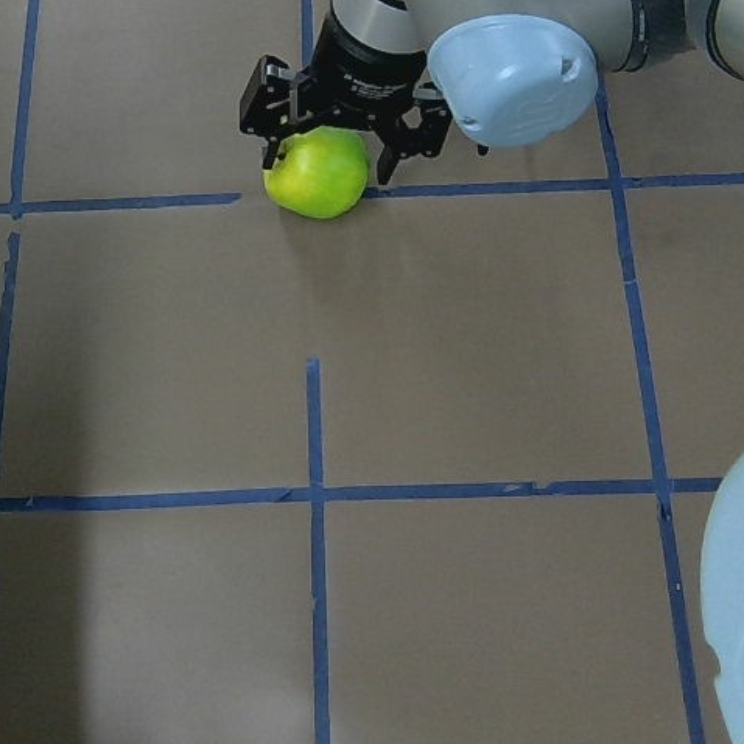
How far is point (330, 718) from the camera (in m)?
0.721
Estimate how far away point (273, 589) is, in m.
0.764
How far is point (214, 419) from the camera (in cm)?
81.0
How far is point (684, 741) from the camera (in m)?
0.708
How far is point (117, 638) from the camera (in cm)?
75.0
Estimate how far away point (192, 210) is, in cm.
88.0
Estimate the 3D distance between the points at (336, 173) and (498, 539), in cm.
28.7
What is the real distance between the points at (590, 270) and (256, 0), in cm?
37.3
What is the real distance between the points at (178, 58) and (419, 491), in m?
0.418
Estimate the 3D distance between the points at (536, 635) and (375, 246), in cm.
30.5
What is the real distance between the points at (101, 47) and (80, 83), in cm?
3.8
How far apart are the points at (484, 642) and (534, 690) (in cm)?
4.3
